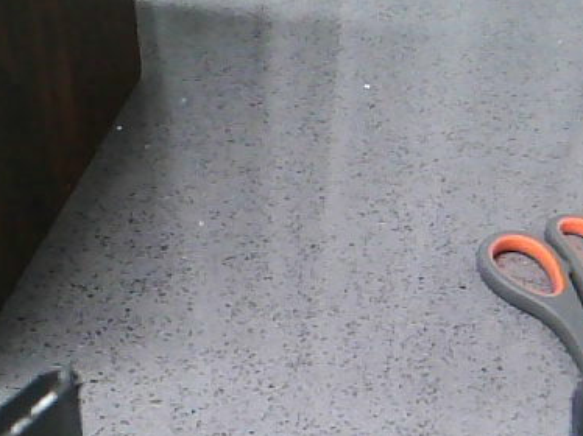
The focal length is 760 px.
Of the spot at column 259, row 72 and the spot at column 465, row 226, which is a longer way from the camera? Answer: The spot at column 259, row 72.
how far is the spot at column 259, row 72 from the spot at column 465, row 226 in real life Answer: About 18.5cm.
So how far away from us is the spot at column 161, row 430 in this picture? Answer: About 30.4cm.
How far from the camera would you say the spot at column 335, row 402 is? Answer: About 31.6cm.
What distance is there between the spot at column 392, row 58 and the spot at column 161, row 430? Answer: About 32.0cm.
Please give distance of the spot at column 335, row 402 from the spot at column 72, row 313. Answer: About 12.4cm.
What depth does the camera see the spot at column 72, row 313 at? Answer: About 34.6cm.
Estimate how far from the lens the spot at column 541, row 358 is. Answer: About 33.5cm.
